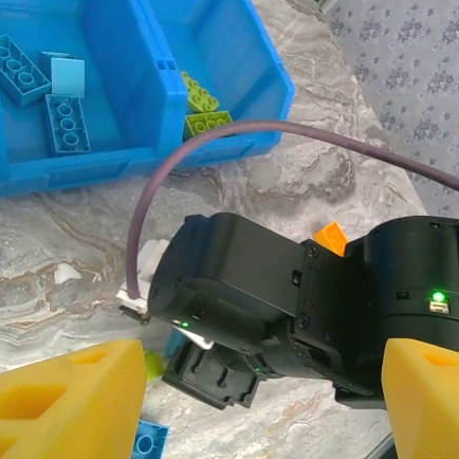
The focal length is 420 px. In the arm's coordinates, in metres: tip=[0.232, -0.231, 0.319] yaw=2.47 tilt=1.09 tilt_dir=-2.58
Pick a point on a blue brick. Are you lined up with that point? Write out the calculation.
Blue brick: at (16, 73)
Where the gripper would land if lowered straight down: (50, 424)
Offset right in the picture ≈ -0.106 m
Offset up in the picture ≈ 0.290 m
Picture right, in the arm's axes = (cos(yaw), sin(yaw)) = (cos(2.47), sin(2.47)) = (-0.783, 0.622)
Picture up, in the arm's axes = (-sin(yaw), cos(yaw)) = (-0.622, -0.783)
Move = offset right × picture right + offset up × picture up = -0.106 × (-0.783, 0.622) + 0.290 × (-0.622, -0.783) = (-0.097, -0.293) m
Goal = tip + move = (0.232, -0.231) + (-0.097, -0.293) = (0.135, -0.524) m
Distance to move = √((-0.097)² + (-0.293)²) = 0.309 m
Lined up (within 0.02 m)? 0.309 ≥ 0.02, so no
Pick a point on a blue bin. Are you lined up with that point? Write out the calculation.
Blue bin: at (145, 15)
Where the gripper would land if lowered straight down: (50, 424)
Offset right in the picture ≈ -0.018 m, after correcting for the viewing angle (in raw pixels, the point is right of the landing spot)
Offset up in the picture ≈ 0.334 m
Picture right, in the arm's axes = (cos(yaw), sin(yaw)) = (cos(2.47), sin(2.47)) = (-0.783, 0.622)
Picture up, in the arm's axes = (-sin(yaw), cos(yaw)) = (-0.622, -0.783)
Move = offset right × picture right + offset up × picture up = -0.018 × (-0.783, 0.622) + 0.334 × (-0.622, -0.783) = (-0.194, -0.273) m
Goal = tip + move = (0.232, -0.231) + (-0.194, -0.273) = (0.038, -0.504) m
Distance to move = √((-0.194)² + (-0.273)²) = 0.335 m
Lined up (within 0.02 m)? 0.335 ≥ 0.02, so no
